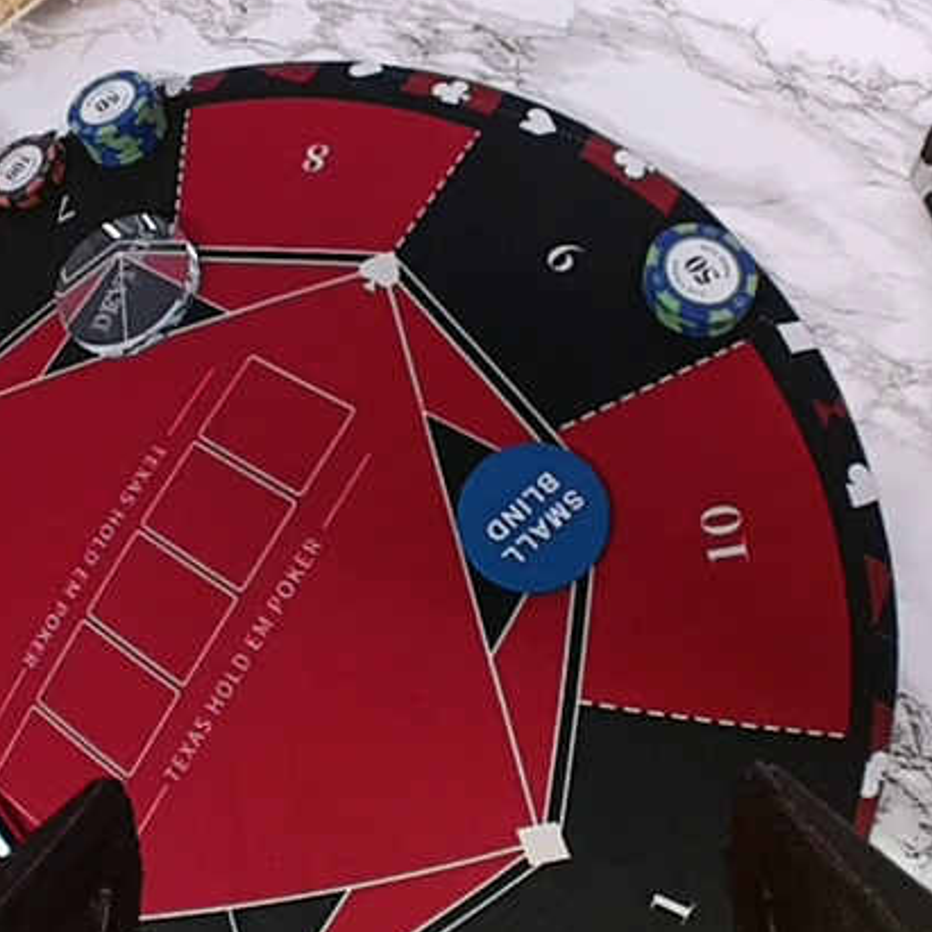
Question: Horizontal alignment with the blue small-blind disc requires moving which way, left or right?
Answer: Right.

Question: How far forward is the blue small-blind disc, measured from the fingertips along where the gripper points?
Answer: 14.6cm.

